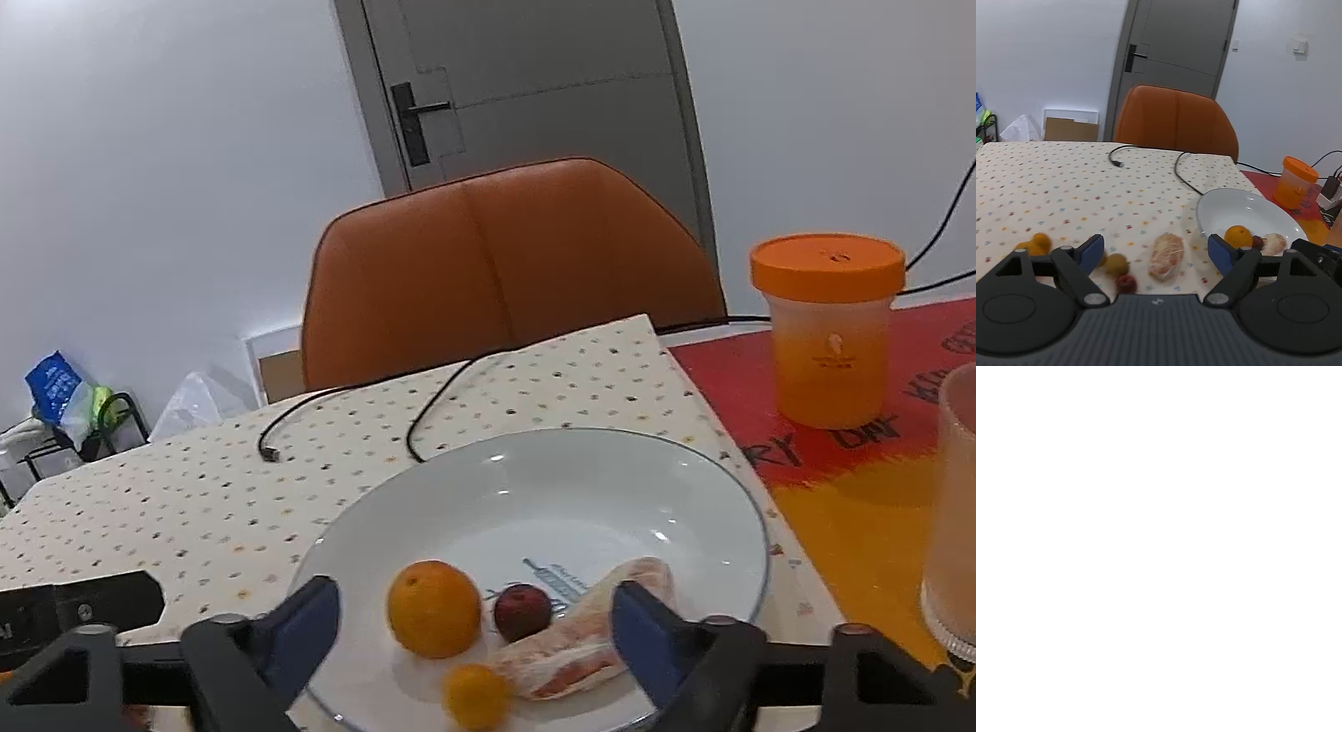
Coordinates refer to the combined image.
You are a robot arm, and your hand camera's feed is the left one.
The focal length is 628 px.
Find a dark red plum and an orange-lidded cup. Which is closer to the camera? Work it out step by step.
Dark red plum: pixel (522, 611), depth ≈ 24.2 cm
Orange-lidded cup: pixel (828, 329), depth ≈ 30.7 cm
Compare the depths: 24.2 < 30.7
Answer: dark red plum
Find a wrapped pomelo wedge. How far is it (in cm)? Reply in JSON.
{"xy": [581, 644], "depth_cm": 21.7}
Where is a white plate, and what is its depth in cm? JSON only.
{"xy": [539, 489], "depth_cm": 32.3}
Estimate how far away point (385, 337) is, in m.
0.629
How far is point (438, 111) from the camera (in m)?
1.452
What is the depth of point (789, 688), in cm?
7.9
